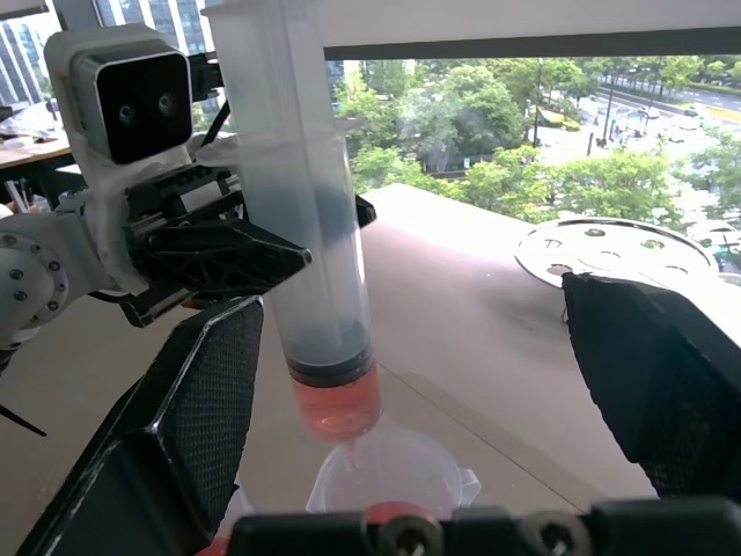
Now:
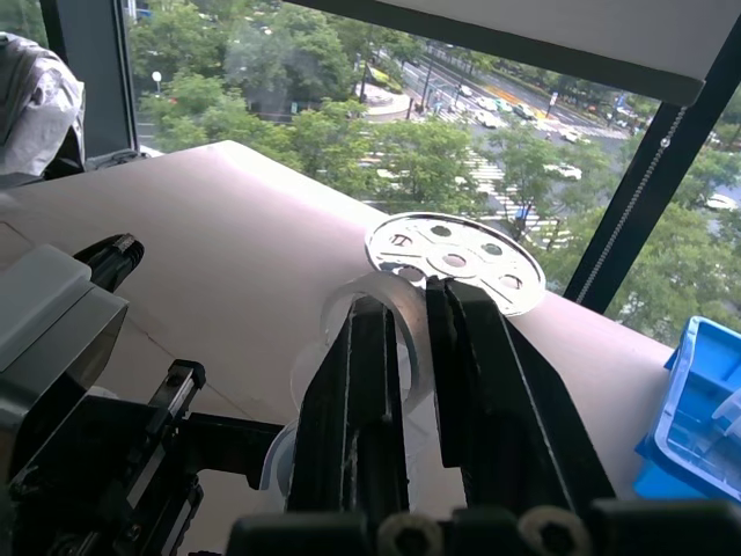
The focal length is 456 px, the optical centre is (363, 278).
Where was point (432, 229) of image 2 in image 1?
[585, 232]
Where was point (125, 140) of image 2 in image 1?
hidden
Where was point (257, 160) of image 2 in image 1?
[424, 199]
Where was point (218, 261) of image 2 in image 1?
[386, 275]
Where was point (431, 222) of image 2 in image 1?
[584, 226]
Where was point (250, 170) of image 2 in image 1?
[417, 207]
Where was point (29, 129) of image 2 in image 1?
hidden
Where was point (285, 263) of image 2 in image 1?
[443, 275]
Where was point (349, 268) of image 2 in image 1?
[505, 275]
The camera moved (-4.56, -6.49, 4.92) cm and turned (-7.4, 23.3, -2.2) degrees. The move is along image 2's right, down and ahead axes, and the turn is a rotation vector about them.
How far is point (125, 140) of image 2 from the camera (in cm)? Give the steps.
Same point in image 1: hidden, so can't triangulate
Depth by eye ≈ 107.1 cm
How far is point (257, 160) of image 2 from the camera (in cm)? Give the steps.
Same point in image 1: (424, 199)
Lens distortion: small
With the camera's turn undone = (424, 199) rotated by (7.4, -23.3, 2.2) degrees = (238, 131)
Parallax in y = 131 − 160 = -29 px
Pixels from centre = 131 − 278 = -147 px
Depth = (focal length × move down − pixels from centre × move ahead) / parallax = (456 × (-6.49) − (-147) × 4.92) / (-29) = (-2959.44 − (-723.24)) / (-29) = -2236.2 / (-29) = 77.1 cm
